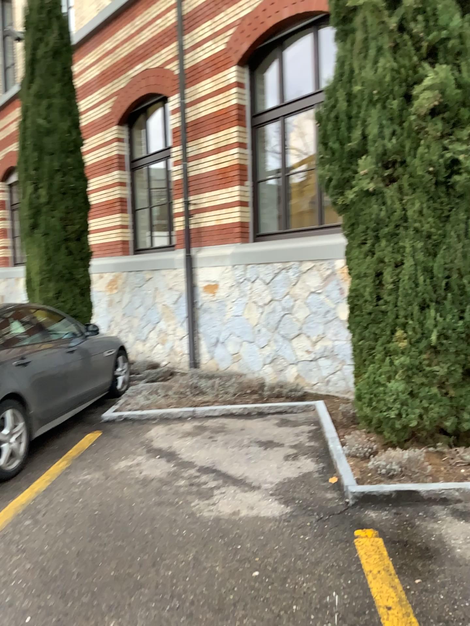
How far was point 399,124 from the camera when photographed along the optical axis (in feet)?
10.7

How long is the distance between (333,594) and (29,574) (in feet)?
5.06

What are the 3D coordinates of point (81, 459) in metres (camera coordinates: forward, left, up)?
(4.45, 1.31, -1.32)

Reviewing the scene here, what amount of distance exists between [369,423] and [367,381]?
1.08 ft

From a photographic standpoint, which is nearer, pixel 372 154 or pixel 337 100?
pixel 372 154

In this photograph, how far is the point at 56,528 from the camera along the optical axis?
3.19m

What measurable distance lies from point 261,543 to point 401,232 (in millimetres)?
2061

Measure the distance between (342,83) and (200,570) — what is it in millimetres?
3182

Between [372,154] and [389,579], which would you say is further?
[372,154]

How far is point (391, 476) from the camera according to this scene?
338cm

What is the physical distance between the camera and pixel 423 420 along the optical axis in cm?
348

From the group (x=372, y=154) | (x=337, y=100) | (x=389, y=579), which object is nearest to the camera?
(x=389, y=579)

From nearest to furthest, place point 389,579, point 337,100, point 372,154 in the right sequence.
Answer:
1. point 389,579
2. point 372,154
3. point 337,100

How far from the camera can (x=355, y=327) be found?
377 cm

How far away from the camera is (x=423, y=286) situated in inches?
131

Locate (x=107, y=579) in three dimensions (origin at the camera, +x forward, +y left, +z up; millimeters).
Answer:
(2588, 630, -1366)

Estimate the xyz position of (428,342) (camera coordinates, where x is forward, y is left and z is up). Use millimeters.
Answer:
(3342, -1253, -234)

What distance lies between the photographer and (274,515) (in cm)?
315

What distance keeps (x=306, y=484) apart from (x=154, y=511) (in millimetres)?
1039

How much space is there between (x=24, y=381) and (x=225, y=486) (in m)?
2.01

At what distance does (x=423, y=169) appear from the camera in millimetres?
3182

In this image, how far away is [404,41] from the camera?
3217 millimetres
